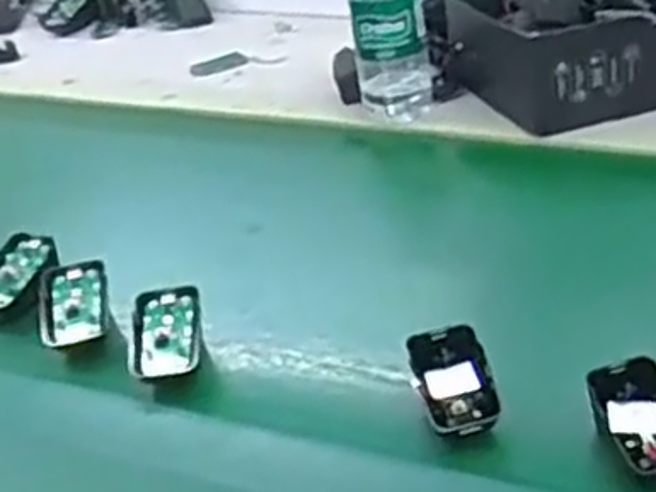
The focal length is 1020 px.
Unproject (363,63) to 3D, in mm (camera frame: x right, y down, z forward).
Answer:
(34, -166, 940)

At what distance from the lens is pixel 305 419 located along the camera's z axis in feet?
2.04

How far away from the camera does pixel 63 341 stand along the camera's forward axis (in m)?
0.72

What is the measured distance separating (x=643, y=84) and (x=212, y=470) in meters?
0.53

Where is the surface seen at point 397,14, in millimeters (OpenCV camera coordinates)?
(63, -204, 905)

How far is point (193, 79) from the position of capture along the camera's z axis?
1136 mm

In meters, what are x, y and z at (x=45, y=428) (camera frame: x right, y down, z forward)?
(-0.174, 0.114, 0.646)

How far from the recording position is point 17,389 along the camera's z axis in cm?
68.8

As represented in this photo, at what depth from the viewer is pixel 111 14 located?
133.2 centimetres

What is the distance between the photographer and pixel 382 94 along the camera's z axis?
0.97 metres

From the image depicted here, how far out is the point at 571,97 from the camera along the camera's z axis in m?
0.86

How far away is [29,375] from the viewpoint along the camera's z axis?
27.68 inches

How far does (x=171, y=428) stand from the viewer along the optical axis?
630 mm
